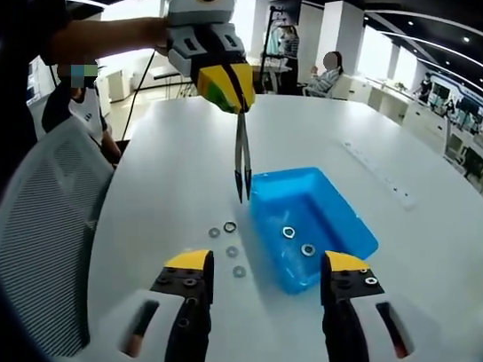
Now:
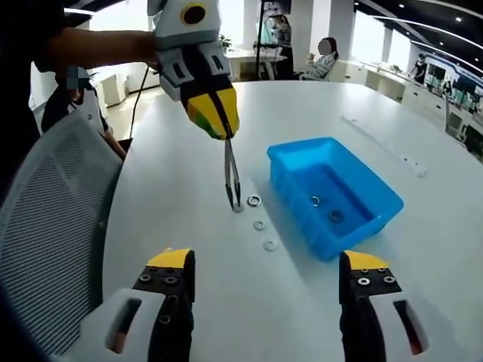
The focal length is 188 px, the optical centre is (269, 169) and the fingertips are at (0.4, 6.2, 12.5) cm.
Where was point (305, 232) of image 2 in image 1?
[276, 264]
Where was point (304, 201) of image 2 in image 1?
[277, 233]
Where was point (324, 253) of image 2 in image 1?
[291, 287]
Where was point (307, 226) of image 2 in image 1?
[278, 258]
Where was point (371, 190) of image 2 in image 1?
[349, 227]
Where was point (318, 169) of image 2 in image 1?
[298, 199]
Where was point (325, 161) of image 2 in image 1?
[307, 191]
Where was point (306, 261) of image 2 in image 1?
[274, 292]
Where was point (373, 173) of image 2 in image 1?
[351, 209]
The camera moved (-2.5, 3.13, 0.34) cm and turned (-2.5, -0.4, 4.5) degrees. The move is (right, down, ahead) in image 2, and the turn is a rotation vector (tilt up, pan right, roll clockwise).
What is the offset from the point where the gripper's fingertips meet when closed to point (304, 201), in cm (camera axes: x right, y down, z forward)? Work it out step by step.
In image 1: (277, 233)
Lens distortion: too large to triangulate
Depth by eye: about 19.6 cm
Right of the camera: about 3.7 cm
Down from the camera: about 3.5 cm
From the fingertips = (right, down, depth) - fingertips = (3.7, 3.5, 19.6) - (0.4, 6.2, 12.5) = (3.3, -2.7, 7.1) cm
Would the fingertips close on that exact spot? no
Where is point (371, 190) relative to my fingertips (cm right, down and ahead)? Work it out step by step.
In image 1: (349, 227)
Lens distortion: too large to triangulate
Depth by eye: about 23.4 cm
Right of the camera: about 14.3 cm
Down from the camera: about 3.0 cm
From the fingertips = (right, down, depth) - fingertips = (14.3, 3.0, 23.4) - (0.4, 6.2, 12.5) = (13.9, -3.2, 10.9) cm
Would the fingertips close on that exact spot? no
